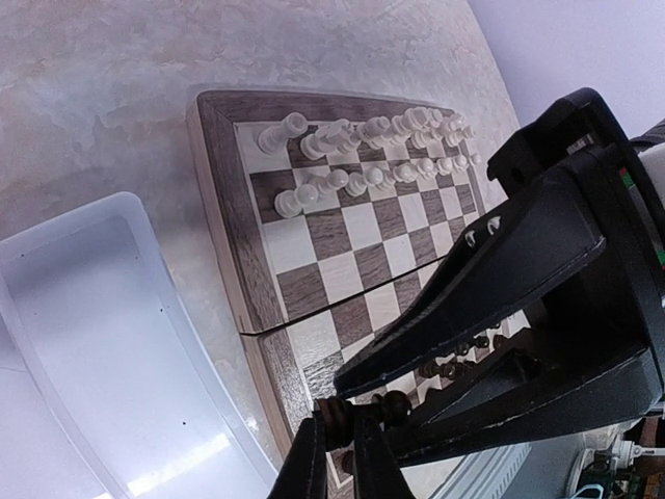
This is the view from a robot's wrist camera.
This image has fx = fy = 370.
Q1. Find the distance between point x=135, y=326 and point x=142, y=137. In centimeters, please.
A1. ~10.9 cm

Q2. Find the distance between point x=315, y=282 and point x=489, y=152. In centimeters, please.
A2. ~37.3 cm

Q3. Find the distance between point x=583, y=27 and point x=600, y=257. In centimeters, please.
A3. ~70.2 cm

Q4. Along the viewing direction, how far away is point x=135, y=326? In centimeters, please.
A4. ~17.5 cm

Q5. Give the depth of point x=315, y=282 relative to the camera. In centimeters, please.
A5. ~22.3 cm

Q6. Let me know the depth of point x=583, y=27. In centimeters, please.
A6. ~48.2 cm

